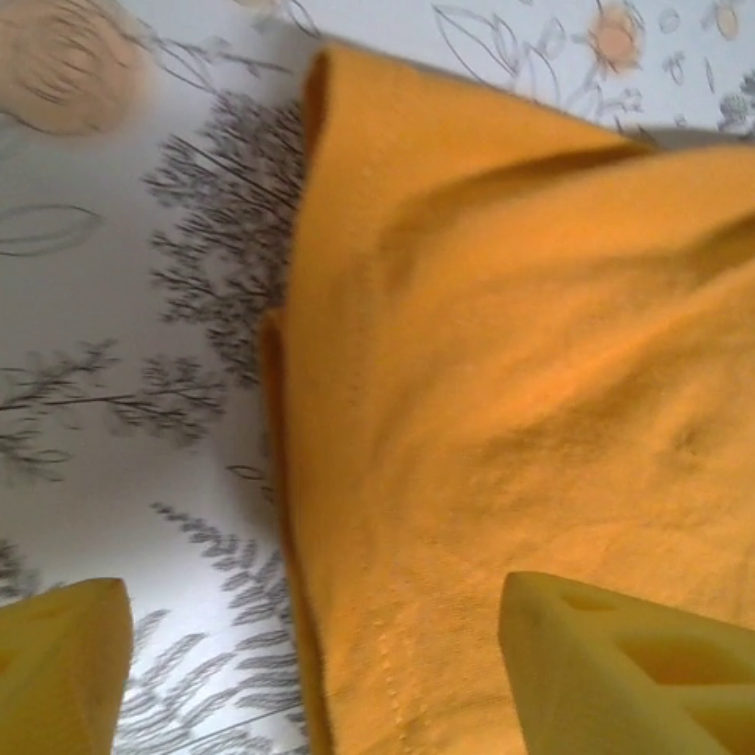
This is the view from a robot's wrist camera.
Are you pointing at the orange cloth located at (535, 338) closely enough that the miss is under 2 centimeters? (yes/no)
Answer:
No
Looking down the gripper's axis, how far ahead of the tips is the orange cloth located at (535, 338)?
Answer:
Roughly 6.4 centimeters ahead of the tips.
